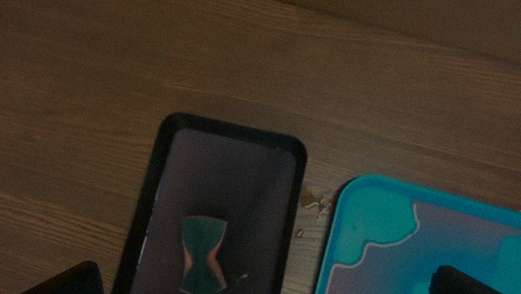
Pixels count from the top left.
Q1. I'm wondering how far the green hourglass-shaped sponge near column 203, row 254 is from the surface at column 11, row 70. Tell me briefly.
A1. Estimated: 384 millimetres.

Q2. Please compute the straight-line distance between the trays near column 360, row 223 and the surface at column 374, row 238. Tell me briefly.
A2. Around 26 millimetres, point to point.

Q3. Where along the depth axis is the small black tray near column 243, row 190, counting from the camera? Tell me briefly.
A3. Close to 440 millimetres.

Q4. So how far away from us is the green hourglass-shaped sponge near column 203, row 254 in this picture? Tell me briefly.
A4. 396 millimetres, roughly.

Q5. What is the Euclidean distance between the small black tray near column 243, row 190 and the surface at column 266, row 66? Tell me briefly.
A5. 182 millimetres

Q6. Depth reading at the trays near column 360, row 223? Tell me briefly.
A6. Maybe 429 millimetres.

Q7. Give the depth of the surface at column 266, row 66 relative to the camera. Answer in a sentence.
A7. The surface at column 266, row 66 sits about 488 millimetres away.

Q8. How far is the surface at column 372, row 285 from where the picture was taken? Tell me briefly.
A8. 409 millimetres, roughly.

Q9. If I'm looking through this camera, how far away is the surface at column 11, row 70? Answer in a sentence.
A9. That's 488 millimetres.

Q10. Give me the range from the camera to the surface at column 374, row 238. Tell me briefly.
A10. About 424 millimetres from the camera.

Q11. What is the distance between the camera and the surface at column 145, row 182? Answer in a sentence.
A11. The surface at column 145, row 182 sits about 439 millimetres away.

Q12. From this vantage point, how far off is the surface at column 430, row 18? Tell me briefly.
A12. Somewhere near 461 millimetres.

